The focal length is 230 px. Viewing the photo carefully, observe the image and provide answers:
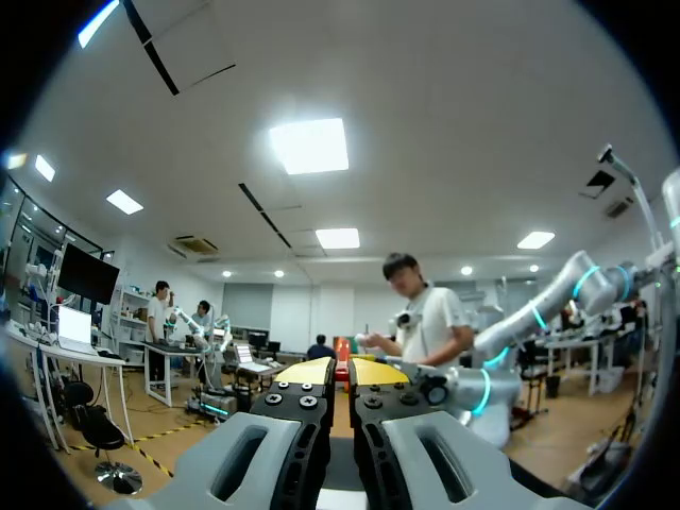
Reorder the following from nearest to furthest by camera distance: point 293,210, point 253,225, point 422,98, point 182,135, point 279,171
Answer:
point 422,98
point 182,135
point 279,171
point 293,210
point 253,225

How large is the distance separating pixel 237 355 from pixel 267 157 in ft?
6.844

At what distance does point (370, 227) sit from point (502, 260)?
3.226 metres

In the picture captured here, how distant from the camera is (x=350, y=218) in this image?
114.74 inches

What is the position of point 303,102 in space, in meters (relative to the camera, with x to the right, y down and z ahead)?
(-0.300, -1.149, 1.300)

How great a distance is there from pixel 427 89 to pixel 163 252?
5.420 m

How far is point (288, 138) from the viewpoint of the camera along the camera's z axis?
1583mm

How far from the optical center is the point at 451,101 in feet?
3.939

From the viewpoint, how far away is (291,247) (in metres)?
3.785

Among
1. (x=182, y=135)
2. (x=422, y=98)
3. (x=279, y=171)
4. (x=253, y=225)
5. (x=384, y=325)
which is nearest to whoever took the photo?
(x=422, y=98)

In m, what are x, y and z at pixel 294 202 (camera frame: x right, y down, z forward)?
(-0.592, -0.708, 2.543)

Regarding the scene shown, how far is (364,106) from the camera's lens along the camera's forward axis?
1350 millimetres

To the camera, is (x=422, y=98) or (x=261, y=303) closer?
(x=422, y=98)

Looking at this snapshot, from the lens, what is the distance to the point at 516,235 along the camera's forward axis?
10.379ft

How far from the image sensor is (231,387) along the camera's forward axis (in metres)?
2.429

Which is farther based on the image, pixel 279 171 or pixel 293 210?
pixel 293 210

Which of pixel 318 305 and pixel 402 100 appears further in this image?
pixel 318 305

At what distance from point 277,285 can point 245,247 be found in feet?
6.714

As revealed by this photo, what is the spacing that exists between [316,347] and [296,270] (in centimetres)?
166.0

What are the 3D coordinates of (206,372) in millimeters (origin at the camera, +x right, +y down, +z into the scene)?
(-1700, 1350, 2143)

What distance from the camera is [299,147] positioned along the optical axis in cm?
168.4

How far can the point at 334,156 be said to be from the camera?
1813 mm

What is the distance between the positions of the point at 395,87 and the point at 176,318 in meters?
3.137
